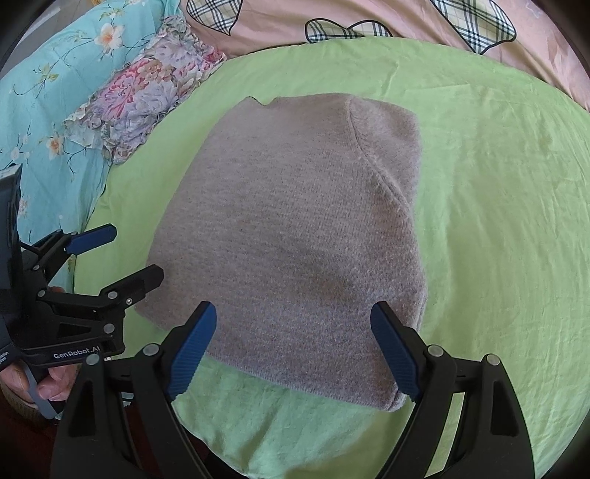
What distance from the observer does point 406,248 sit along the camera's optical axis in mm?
124

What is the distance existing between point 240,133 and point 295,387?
8.68 inches

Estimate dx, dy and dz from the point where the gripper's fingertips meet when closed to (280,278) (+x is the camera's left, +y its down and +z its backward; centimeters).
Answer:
(0.9, -1.3, -1.5)

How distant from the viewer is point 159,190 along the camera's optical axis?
0.309 m

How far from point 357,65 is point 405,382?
444 millimetres

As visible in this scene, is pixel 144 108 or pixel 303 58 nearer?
pixel 303 58

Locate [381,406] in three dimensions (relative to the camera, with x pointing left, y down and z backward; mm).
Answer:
(-53, 99, -103)

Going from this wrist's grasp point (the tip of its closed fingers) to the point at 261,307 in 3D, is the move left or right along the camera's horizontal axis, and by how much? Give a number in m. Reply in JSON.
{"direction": "left", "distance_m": 0.022}

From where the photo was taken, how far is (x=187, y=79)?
18.33 inches

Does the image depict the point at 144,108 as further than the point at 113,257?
Yes

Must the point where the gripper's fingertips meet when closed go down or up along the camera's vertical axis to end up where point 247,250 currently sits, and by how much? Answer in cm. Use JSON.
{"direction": "up", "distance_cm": 3.1}

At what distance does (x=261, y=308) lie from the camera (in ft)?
0.472

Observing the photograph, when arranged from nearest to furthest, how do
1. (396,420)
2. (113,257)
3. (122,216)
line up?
(396,420)
(113,257)
(122,216)

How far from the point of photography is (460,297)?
0.139 metres

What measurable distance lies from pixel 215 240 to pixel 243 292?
0.142 ft

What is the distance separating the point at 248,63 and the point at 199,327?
571mm

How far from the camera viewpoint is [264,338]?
13.7cm

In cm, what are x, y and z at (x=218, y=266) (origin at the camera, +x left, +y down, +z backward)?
(5.3, 1.7, -15.5)

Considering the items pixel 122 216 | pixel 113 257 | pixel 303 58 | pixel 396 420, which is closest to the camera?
pixel 396 420

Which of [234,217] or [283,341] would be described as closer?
[283,341]

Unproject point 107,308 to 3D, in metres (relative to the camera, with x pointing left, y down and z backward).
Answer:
(0.109, 0.039, -0.096)

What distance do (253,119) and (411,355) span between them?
255 mm

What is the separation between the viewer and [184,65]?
0.432 metres

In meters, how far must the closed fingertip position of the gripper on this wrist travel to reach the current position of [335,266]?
0.034

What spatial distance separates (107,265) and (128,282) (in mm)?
238

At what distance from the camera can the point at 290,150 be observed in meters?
0.178

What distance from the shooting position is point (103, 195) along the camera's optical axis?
381mm
